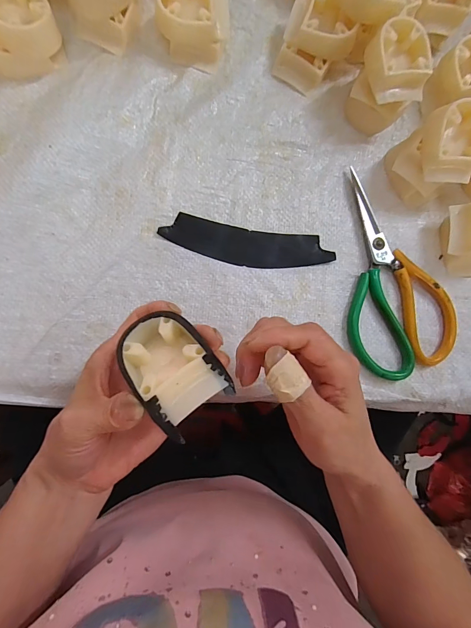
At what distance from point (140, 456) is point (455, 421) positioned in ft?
3.728

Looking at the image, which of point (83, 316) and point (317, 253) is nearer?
point (83, 316)

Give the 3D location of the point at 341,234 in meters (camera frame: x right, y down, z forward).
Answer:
(0.100, -0.074, 0.316)

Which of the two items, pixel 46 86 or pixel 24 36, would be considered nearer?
pixel 24 36

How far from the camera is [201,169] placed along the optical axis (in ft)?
0.979

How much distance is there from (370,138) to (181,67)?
0.193 meters

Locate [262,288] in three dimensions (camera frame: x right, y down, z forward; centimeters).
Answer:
(2.4, -2.3, 30.2)

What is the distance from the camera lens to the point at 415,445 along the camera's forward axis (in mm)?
1059

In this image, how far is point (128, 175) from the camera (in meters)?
0.292

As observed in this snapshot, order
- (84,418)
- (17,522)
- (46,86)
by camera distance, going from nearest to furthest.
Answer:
(84,418)
(17,522)
(46,86)

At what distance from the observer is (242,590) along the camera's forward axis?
8.37 inches

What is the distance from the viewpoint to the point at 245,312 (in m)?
0.296

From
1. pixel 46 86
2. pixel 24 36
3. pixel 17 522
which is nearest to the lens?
pixel 17 522

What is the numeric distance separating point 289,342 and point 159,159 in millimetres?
209

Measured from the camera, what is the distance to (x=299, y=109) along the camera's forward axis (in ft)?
1.050

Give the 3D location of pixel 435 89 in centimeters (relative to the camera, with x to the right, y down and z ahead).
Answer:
(19.2, -21.5, 32.2)

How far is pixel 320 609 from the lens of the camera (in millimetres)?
206

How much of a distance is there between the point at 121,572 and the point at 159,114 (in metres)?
0.364

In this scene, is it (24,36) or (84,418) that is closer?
(84,418)

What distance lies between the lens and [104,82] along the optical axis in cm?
29.3

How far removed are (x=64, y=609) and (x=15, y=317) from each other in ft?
0.661

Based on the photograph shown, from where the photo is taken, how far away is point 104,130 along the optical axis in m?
0.288

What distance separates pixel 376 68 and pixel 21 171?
30.5 centimetres
